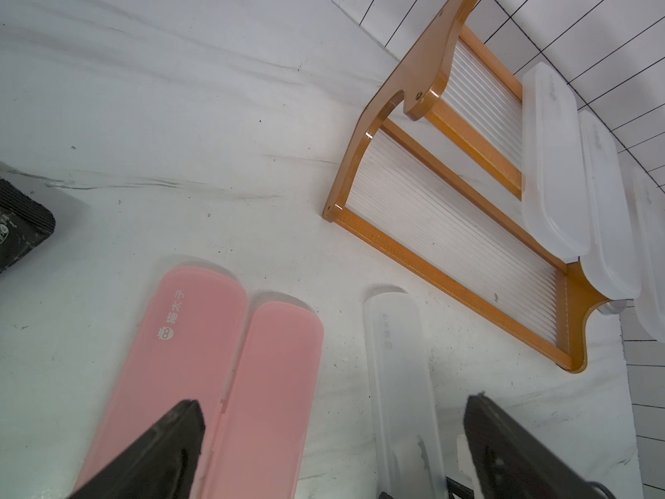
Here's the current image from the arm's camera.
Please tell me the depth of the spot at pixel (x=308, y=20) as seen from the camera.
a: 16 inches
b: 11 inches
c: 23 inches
a

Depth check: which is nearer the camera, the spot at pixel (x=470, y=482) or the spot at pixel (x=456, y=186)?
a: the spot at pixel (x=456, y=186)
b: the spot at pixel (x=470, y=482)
b

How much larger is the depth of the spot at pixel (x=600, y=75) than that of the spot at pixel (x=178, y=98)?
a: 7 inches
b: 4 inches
a

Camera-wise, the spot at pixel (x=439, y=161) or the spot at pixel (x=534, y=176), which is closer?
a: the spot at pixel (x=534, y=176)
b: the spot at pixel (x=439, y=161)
a

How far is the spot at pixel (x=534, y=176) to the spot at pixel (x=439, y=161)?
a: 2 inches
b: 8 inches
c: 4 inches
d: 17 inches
b

